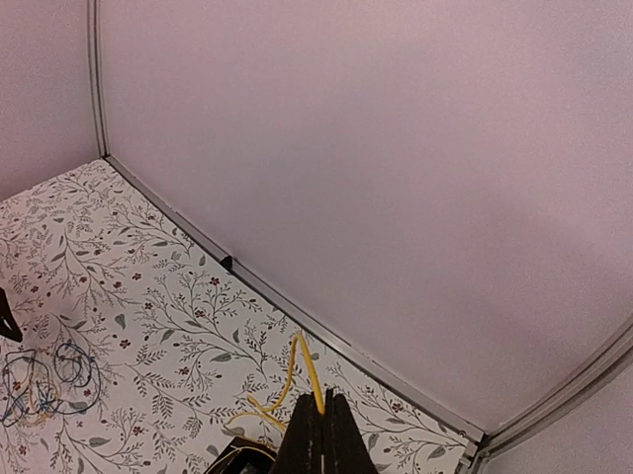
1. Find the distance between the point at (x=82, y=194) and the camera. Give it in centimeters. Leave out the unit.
69.5
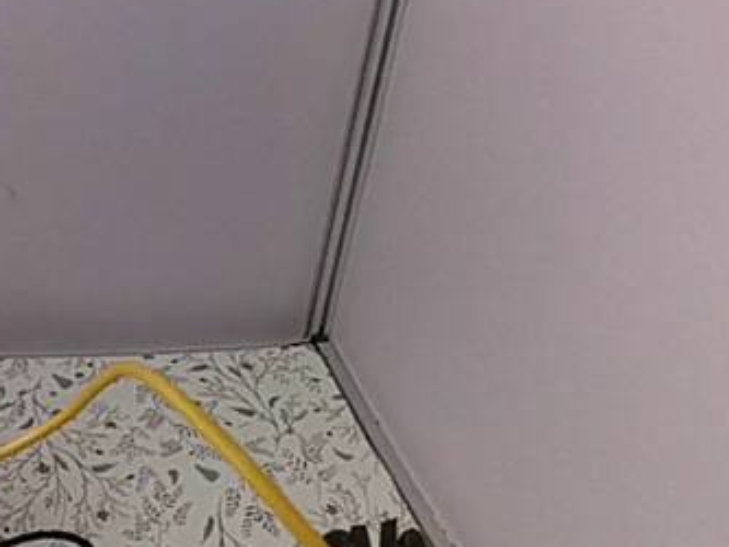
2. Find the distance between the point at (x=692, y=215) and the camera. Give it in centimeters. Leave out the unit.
50.4
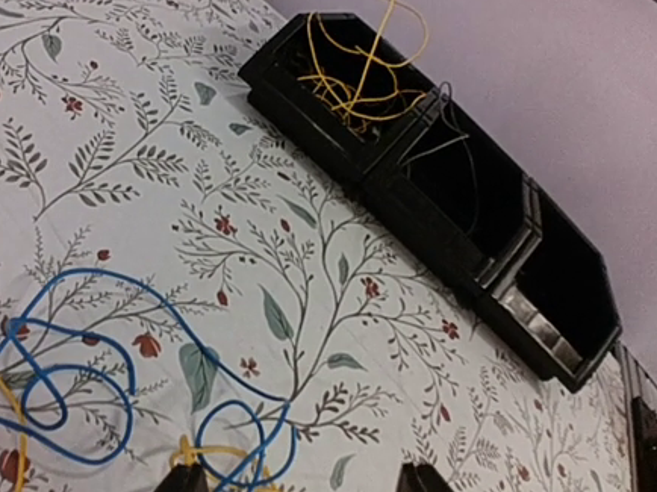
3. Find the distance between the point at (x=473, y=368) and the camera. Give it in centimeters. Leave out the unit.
35.0
